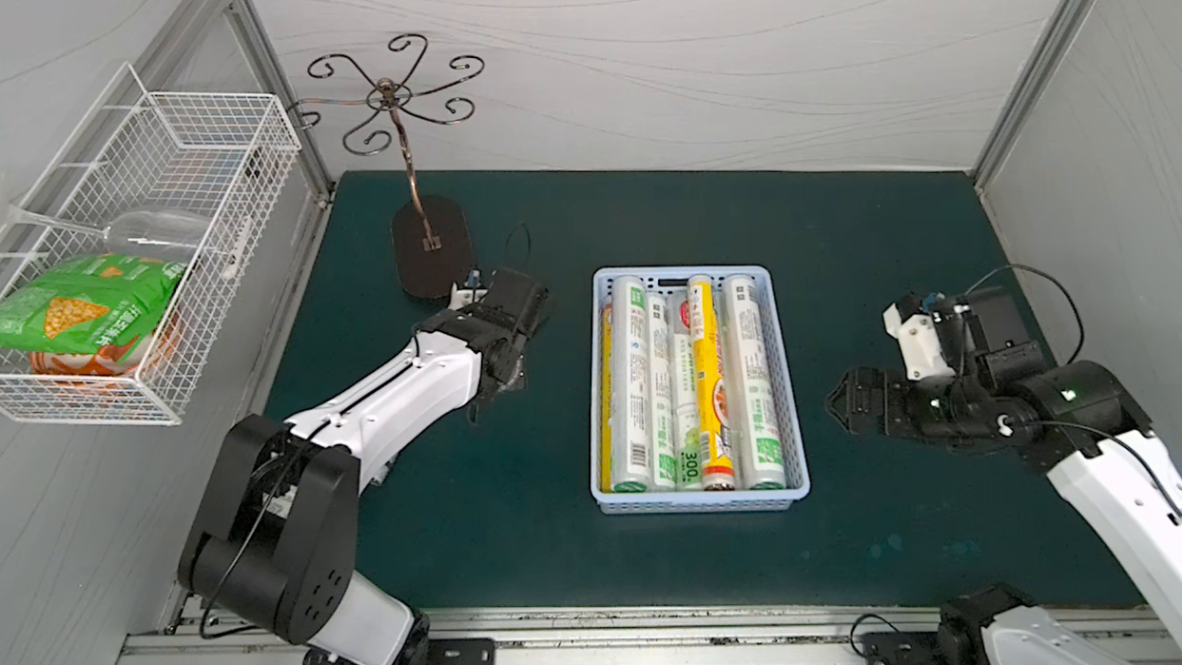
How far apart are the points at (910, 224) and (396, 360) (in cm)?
90.0
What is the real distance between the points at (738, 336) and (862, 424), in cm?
27.5
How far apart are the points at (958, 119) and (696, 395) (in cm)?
68.7
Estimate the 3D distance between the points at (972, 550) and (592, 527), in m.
0.46
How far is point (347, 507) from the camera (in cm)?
44.8
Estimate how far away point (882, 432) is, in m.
0.66
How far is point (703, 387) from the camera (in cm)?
89.9
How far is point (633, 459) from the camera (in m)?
0.83
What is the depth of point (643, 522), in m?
0.85
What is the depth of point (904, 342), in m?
0.70
